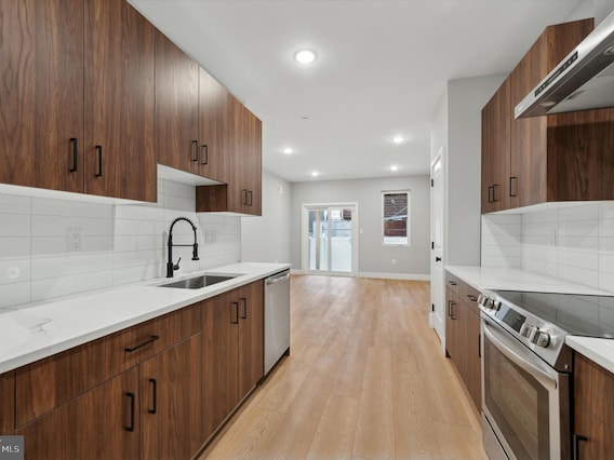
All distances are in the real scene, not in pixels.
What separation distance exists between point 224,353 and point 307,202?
6670 mm

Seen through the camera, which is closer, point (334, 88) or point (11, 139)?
point (11, 139)

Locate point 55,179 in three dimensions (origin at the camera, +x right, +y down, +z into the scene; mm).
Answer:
(-998, -199, 1086)

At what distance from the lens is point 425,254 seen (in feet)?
23.9

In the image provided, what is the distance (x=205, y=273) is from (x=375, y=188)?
6144mm

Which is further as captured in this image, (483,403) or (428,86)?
(428,86)

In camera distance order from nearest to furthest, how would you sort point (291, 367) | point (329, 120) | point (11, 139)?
point (11, 139) < point (291, 367) < point (329, 120)

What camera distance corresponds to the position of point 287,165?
630 centimetres

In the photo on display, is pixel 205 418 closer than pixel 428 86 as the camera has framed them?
Yes

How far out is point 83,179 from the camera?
119cm

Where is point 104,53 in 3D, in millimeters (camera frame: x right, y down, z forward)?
(-935, -813, 1271)

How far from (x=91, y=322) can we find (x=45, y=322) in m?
0.17

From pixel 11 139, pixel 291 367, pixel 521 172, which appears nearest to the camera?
pixel 11 139

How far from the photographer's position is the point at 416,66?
258 cm

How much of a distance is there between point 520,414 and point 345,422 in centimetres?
101

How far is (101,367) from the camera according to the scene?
0.95m

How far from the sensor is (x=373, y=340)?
326cm

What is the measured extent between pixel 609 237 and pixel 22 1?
9.66 ft

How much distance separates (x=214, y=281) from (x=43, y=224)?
1188mm

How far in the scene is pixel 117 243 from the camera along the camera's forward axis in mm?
1713

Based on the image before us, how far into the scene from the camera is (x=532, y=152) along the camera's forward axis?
1823mm

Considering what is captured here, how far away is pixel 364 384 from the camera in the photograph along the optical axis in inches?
91.6

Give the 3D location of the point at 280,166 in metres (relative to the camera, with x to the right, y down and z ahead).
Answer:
(-0.61, -1.42, 6.40)
